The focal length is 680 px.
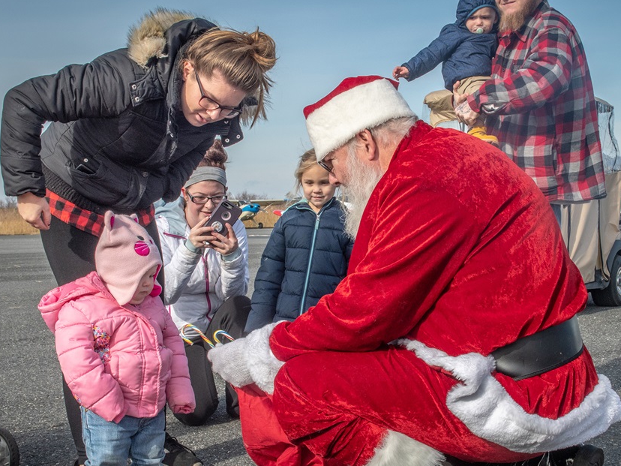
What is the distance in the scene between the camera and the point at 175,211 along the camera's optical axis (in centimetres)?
453

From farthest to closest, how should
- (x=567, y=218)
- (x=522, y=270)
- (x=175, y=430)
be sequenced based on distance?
(x=567, y=218), (x=175, y=430), (x=522, y=270)

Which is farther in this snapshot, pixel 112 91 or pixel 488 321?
pixel 112 91

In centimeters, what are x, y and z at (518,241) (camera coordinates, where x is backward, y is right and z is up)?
(-209, 65, -3)

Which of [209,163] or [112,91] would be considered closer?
[112,91]

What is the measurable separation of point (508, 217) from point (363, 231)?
19.3 inches

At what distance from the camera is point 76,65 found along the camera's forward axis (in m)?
2.78

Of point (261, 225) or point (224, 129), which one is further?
point (261, 225)

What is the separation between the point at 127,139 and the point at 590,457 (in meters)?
2.15

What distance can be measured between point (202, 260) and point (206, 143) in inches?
46.7

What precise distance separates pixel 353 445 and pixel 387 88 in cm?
124

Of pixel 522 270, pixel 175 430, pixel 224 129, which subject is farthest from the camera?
pixel 175 430

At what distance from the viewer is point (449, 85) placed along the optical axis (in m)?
4.27

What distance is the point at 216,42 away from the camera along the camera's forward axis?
284 cm

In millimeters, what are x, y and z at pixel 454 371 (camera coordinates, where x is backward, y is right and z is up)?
(-2004, 425, -410)

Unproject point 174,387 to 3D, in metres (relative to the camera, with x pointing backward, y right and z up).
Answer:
(-2.85, -0.55, -0.63)

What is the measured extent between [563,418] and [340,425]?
2.26ft

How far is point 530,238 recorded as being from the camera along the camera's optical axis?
2.11 m

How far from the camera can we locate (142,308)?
293 cm

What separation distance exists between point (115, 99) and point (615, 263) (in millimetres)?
6881

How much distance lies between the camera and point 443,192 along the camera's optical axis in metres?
2.06

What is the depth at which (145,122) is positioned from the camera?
2903mm

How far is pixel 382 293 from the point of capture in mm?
2074
